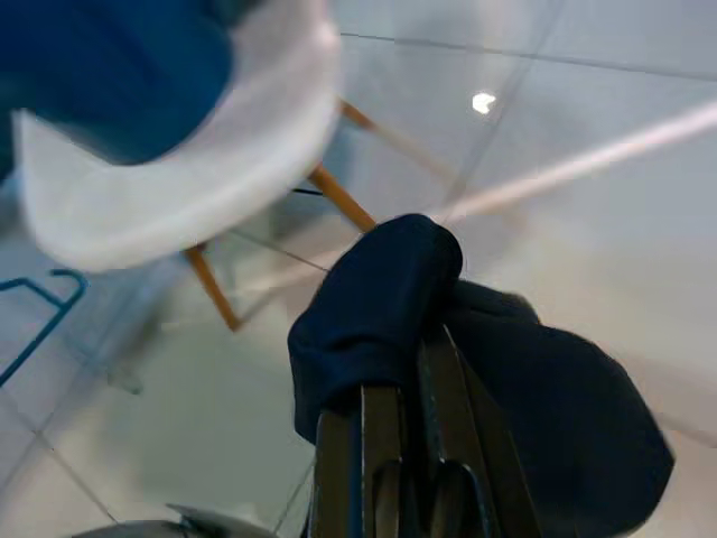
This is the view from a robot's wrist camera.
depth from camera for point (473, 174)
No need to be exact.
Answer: 809 mm
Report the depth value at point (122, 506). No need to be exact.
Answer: 797 mm
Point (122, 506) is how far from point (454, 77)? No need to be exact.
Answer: 996 mm
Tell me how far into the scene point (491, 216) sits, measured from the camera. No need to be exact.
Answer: 776 mm
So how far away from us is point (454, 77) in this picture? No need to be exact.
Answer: 887 mm
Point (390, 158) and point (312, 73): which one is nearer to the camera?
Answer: point (312, 73)
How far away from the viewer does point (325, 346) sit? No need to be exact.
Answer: 88 mm
